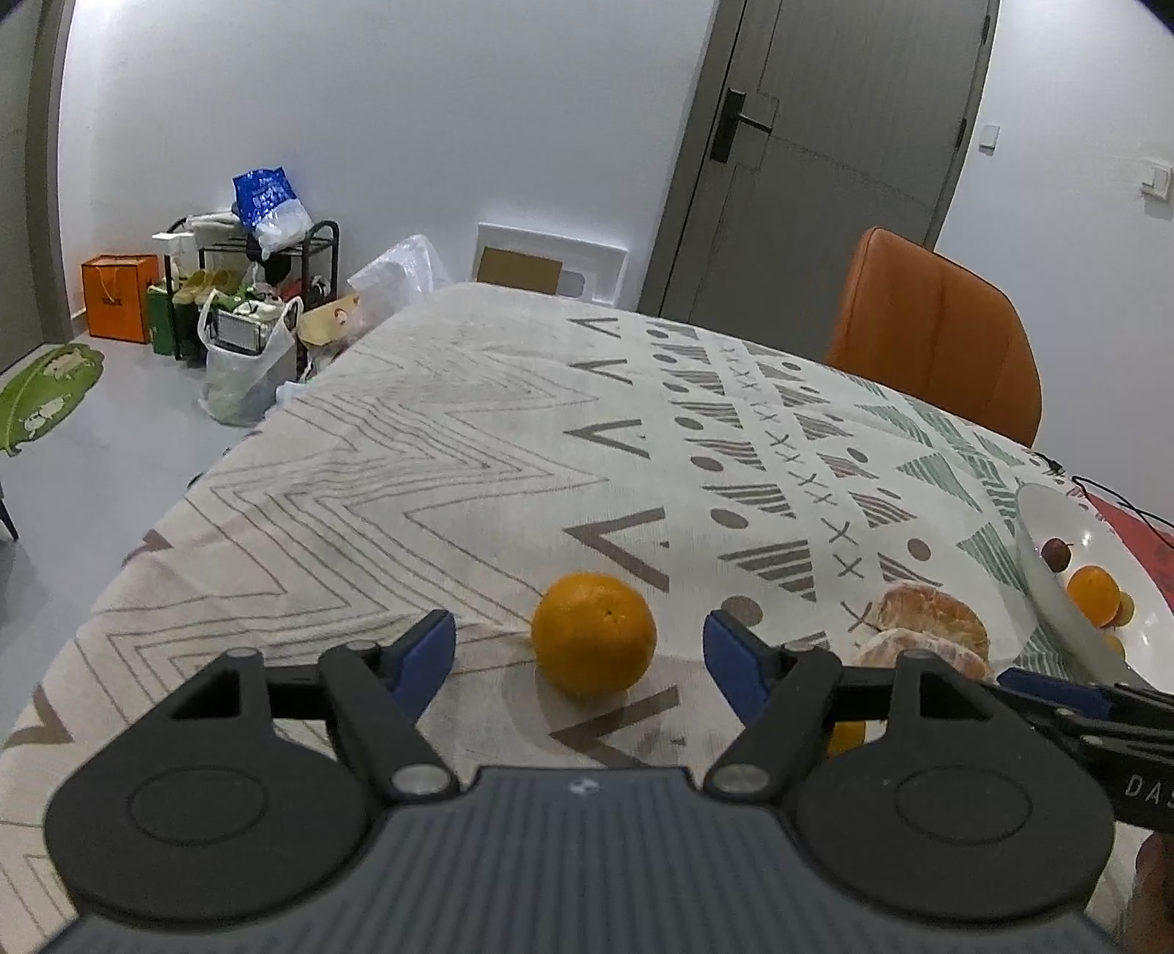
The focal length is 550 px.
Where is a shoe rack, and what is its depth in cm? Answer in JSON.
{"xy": [230, 246], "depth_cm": 137.6}
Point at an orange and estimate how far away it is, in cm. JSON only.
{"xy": [593, 633], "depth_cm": 15.3}
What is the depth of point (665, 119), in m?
1.305
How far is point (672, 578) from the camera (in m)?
0.217
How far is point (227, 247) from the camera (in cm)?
137.6
